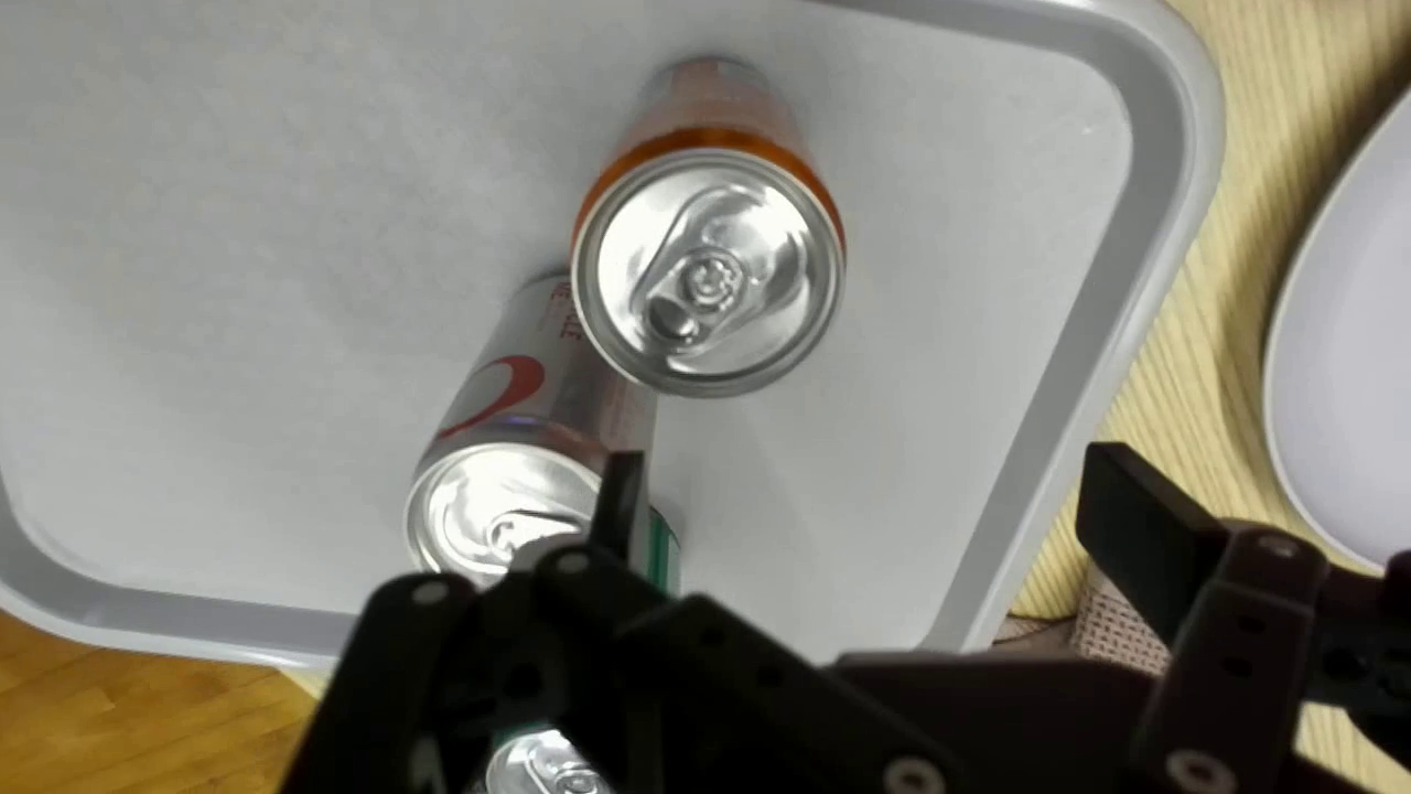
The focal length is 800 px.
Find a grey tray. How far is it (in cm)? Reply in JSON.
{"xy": [295, 172], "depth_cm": 25.0}
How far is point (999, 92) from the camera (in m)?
0.240
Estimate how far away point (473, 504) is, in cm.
18.6
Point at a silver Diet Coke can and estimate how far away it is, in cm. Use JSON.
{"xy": [546, 411], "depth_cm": 18.4}
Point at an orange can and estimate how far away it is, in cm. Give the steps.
Position in the image: (708, 227)
Endpoints: (603, 172), (836, 307)
Size in the image = √((836 − 603)² + (307 − 172)²) = 269 px
Physical size ≈ 5.4 cm
Depth = focal length × physical size / size in the image = 800 × 5.4 / 269 = 16.1 cm
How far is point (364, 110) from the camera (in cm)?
24.1
